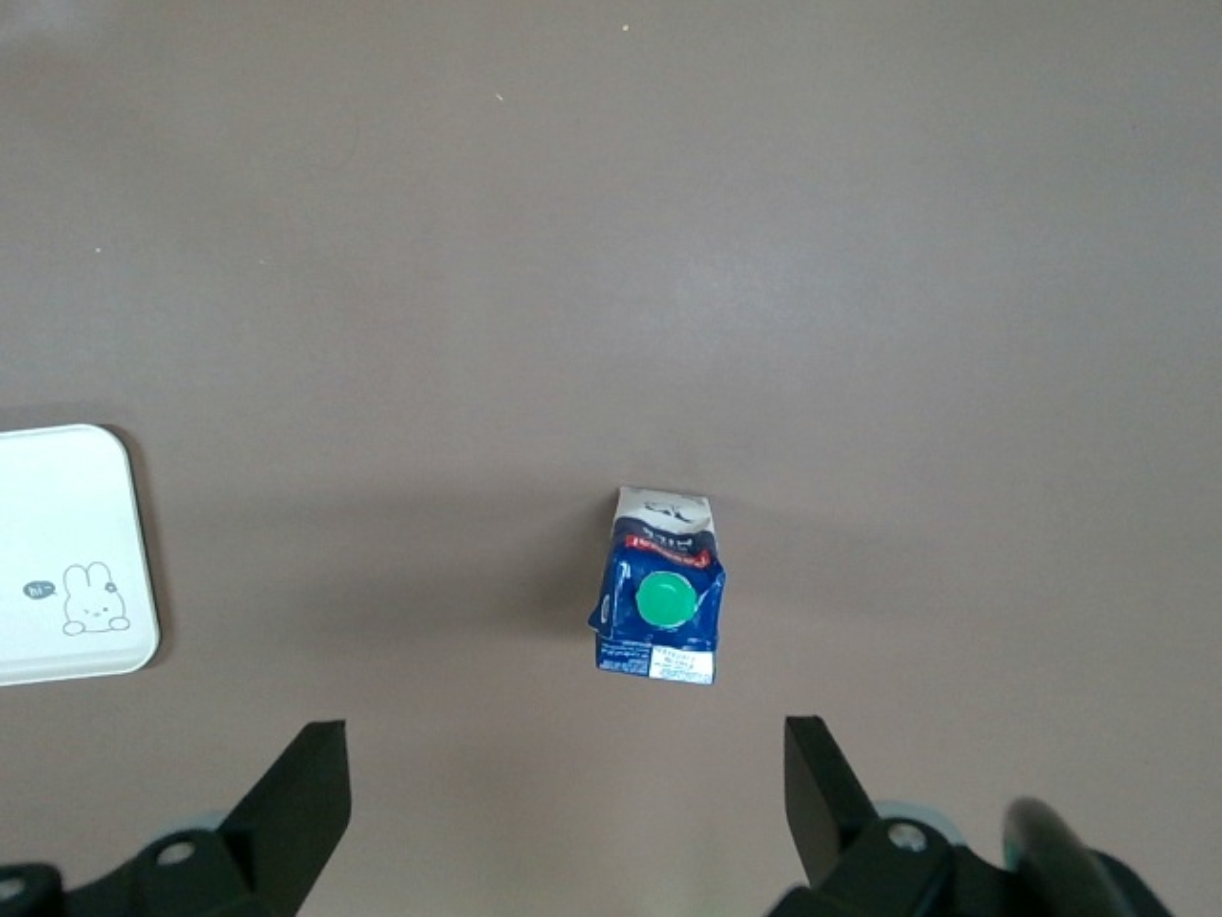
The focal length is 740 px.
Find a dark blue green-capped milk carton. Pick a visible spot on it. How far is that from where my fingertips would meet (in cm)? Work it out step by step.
Where the fingertips would meet: pixel (566, 730), depth ≈ 16.4 cm
Dark blue green-capped milk carton: pixel (663, 581), depth ≈ 43.3 cm
Ahead = object depth − fingertip depth = 43.3 − 16.4 = 26.9 cm
Right of the fingertips ≈ 3.9 cm
Down from the fingertips ≈ 1.1 cm
Straight-line distance = √(ahead² + right² + down²) = √(26.9² + 3.9² + 1.1²) = 27.2 cm
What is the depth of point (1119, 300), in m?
0.605
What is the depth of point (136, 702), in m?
0.664
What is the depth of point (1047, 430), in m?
0.620
